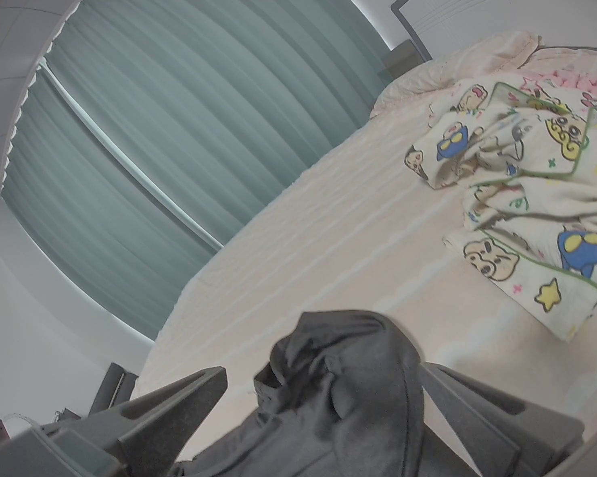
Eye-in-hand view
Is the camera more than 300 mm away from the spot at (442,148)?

No.

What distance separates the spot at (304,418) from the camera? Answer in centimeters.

13.8 cm.

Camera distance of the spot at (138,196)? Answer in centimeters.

133.9 cm.

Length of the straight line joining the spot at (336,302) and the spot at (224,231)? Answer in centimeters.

141.1 cm.

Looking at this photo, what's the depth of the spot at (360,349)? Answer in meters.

0.151 m.

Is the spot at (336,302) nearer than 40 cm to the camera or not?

Yes.

